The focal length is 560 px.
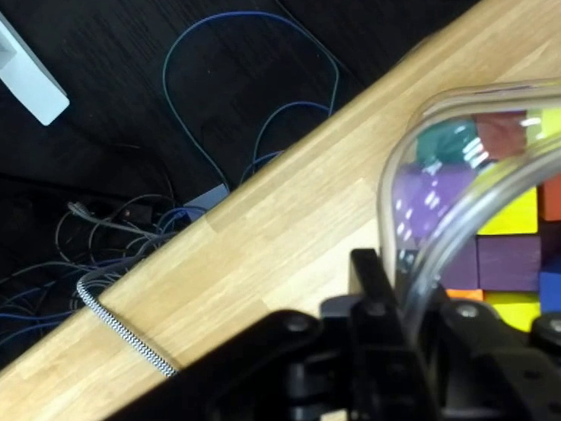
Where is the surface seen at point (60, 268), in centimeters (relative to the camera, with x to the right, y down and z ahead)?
(-48.6, 12.8, 124.4)

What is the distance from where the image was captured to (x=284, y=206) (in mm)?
362

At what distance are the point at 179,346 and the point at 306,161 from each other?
0.17 meters

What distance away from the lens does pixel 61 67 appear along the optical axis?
1.15 meters

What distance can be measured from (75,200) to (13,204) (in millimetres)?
162

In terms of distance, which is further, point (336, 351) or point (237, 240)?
point (237, 240)

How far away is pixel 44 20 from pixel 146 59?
0.22 meters

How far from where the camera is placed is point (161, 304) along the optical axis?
0.40 meters

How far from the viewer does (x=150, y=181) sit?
1.16 m

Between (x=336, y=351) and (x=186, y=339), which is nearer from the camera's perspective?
(x=336, y=351)

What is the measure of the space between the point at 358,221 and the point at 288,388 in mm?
244

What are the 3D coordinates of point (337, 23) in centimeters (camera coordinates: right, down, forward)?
(10.3, -33.8, 101.3)

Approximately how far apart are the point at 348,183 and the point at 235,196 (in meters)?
0.07

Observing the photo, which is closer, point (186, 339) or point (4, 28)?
point (186, 339)

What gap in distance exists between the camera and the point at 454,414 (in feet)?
0.32

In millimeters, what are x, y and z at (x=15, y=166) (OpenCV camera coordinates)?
(-570, -95, 1218)

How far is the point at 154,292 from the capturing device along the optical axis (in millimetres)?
399

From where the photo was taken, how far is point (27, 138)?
3.928ft

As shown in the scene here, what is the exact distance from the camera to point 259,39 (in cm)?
105.0

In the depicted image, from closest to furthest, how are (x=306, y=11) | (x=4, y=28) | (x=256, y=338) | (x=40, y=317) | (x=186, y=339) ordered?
(x=256, y=338) → (x=186, y=339) → (x=306, y=11) → (x=4, y=28) → (x=40, y=317)

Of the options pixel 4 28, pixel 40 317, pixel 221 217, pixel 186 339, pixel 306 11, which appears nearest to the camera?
pixel 221 217

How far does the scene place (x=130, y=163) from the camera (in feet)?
3.82

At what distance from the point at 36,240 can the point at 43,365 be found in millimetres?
876
